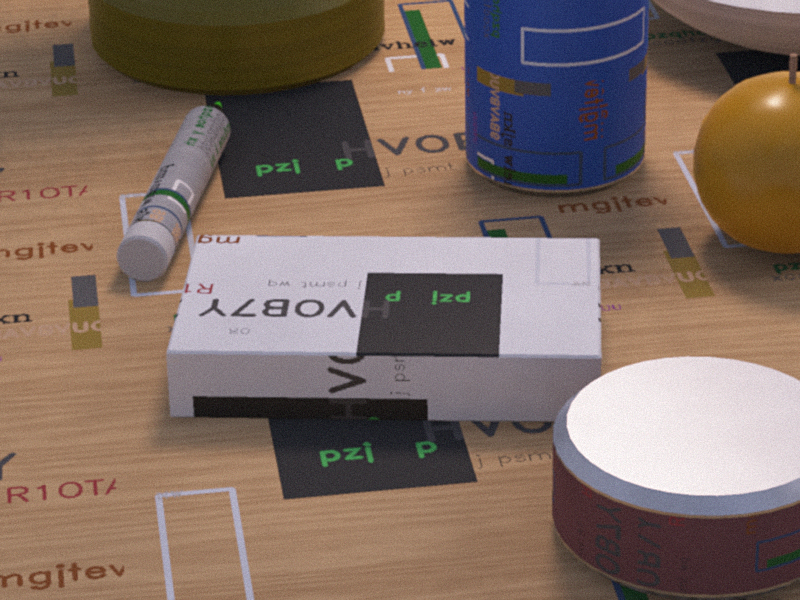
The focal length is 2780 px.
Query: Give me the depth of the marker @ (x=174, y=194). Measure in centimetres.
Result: ~97.3 cm
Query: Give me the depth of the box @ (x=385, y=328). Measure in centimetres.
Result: ~87.0 cm
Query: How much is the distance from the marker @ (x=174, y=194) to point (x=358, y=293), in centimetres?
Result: ~11.1 cm
